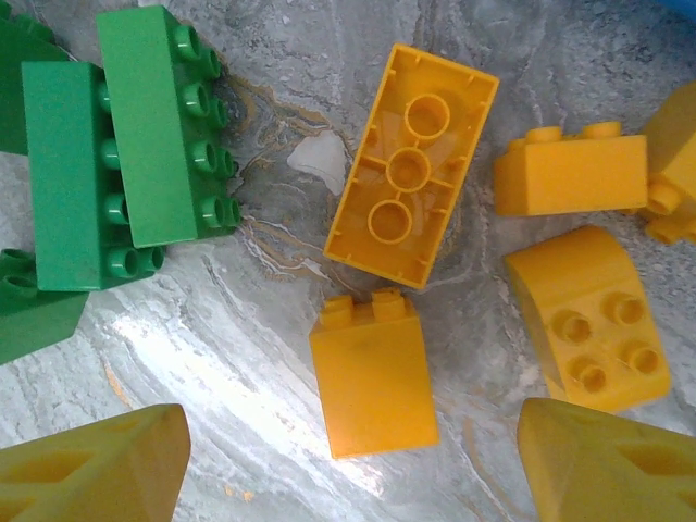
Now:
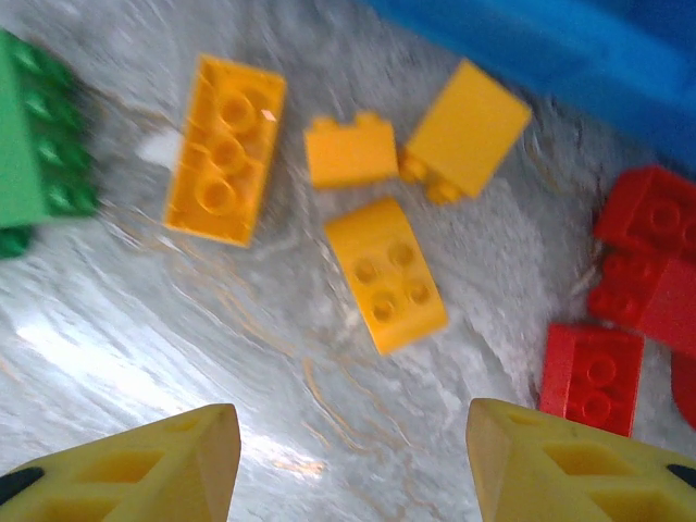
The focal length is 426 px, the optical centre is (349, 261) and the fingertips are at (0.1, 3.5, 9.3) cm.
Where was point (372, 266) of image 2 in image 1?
[580, 320]
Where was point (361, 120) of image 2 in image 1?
[595, 130]
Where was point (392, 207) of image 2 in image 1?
[610, 245]
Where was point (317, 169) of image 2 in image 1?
[534, 193]
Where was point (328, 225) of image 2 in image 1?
[517, 260]
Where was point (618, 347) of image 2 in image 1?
out of view
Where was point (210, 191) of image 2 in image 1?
[381, 214]
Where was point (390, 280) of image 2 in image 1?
[603, 339]
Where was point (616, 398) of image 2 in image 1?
out of view
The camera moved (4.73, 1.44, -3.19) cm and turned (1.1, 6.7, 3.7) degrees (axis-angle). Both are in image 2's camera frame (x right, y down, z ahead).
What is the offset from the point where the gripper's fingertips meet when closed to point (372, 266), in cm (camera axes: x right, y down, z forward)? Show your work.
In image 1: (580, 320)
Lens distortion: small
Corrected for the turn = (580, 320) rotated by (-1.1, -6.7, -3.7) degrees = (523, 312)
Shift in x = 523 - 372 = 151 px
Pixels from centre = 523 - 349 = 174 px
Depth = (focal length × move right - pixels from centre × move ahead) / shift = (426 × 4.73 - 174 × (-3.19)) / 151 = (2014.98 - (-555.06)) / 151 = 2570.04 / 151 = 17.0 cm
Right of the camera = (x - centre x) × depth / focal length = (372 - 349) × 17.0 / 426 = 0.9 cm
Down from the camera = (y - centre y) × depth / focal length = (266 - 261) × 17.0 / 426 = 0.2 cm
From the fingertips = (right, down, depth) - fingertips = (0.9, 0.2, 17.0) - (0.1, 3.5, 9.3) = (0.8, -3.3, 7.7) cm
Is that point where the fingertips would close? no
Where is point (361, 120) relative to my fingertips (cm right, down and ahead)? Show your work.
In image 1: (595, 130)
Lens distortion: small
Corrected for the turn = (595, 130) rotated by (-1.1, -6.7, -3.7) degrees = (523, 133)
Shift in x = 523 - 361 = 162 px
Pixels from centre = 523 - 349 = 174 px
Depth = (focal length × move right - pixels from centre × move ahead) / shift = (426 × 4.73 - 174 × (-3.19)) / 162 = (2014.98 - (-555.06)) / 162 = 2570.04 / 162 = 15.9 cm
Right of the camera = (x - centre x) × depth / focal length = (361 - 349) × 15.9 / 426 = 0.4 cm
Down from the camera = (y - centre y) × depth / focal length = (120 - 261) × 15.9 / 426 = -5.3 cm
From the fingertips = (right, down, depth) - fingertips = (0.4, -5.3, 15.9) - (0.1, 3.5, 9.3) = (0.3, -8.8, 6.6) cm
Is that point where the fingertips would close? no
